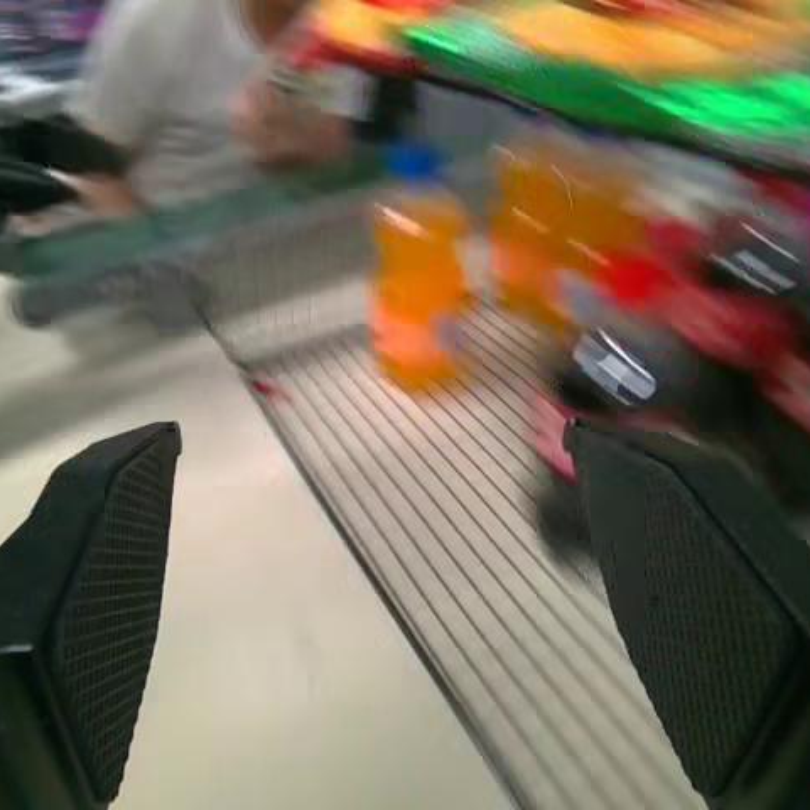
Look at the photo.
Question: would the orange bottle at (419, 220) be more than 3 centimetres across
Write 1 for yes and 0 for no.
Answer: 1

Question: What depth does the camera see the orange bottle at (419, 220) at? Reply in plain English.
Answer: The estimated depth of the orange bottle at (419, 220) from the camera is 38.1 centimetres.

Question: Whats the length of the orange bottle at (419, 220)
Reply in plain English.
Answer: The real-world length of the orange bottle at (419, 220) comes to approximately 15.2 centimetres.

